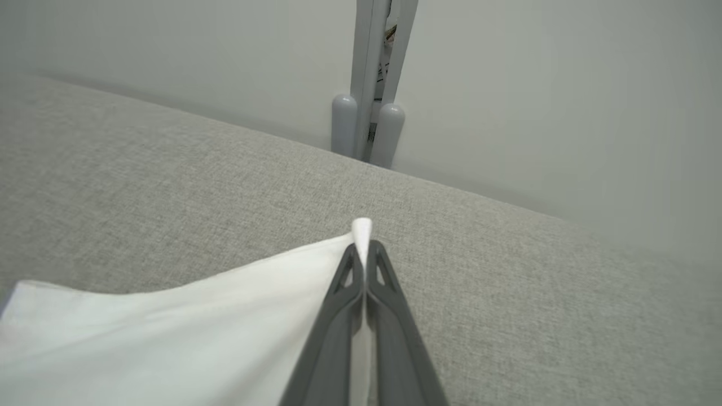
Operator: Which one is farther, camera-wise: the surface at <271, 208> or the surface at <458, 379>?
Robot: the surface at <271, 208>
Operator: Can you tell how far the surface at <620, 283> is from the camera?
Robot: 0.158 meters
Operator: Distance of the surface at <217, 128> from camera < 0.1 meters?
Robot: no
